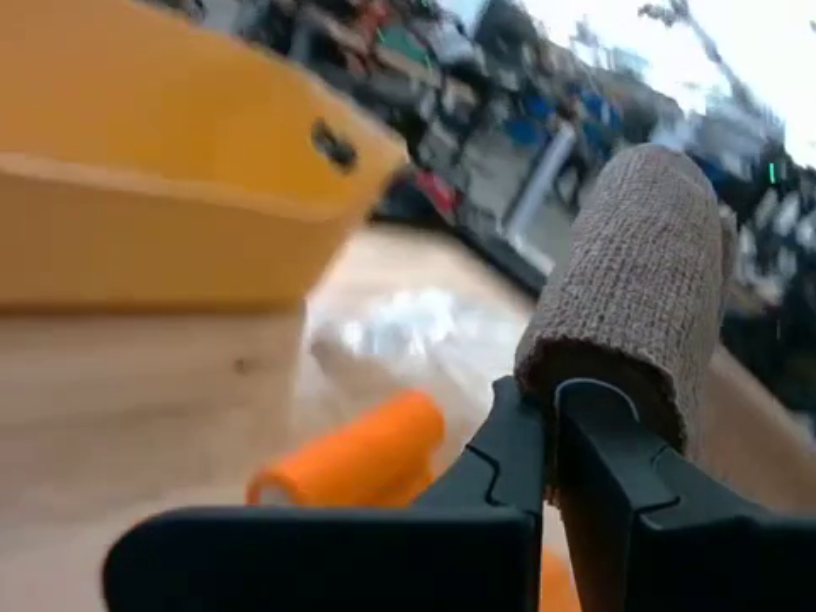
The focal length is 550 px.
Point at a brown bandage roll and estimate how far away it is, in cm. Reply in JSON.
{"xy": [621, 330], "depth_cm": 9.4}
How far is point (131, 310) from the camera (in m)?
0.28
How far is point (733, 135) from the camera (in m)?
4.13
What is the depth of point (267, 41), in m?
3.55
